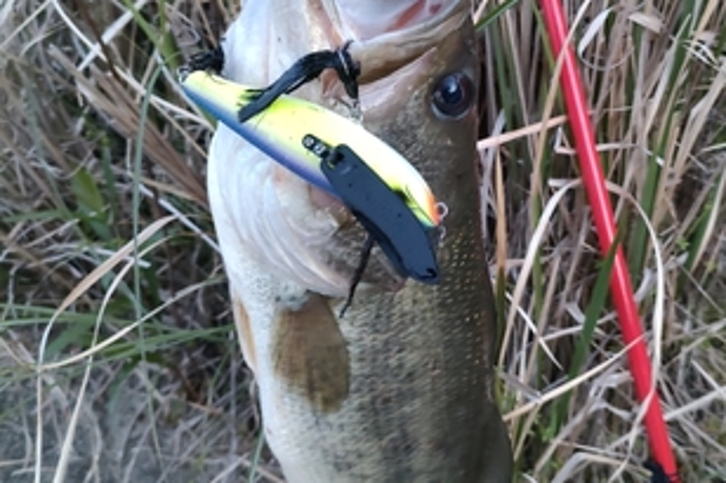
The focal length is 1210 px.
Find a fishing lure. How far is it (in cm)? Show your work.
Location: (331, 161)
Endpoints: (194, 60), (437, 239)
Apparent size = sqrt((437 - 194)^2 + (239 - 60)^2) = 302 px
True size ≈ 11.5 cm
Distance = focal length * true size / apparent size = 1210 * 11.5 / 302 = 46.1 cm
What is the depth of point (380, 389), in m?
0.572
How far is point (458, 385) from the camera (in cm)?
59.0
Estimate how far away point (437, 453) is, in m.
0.607
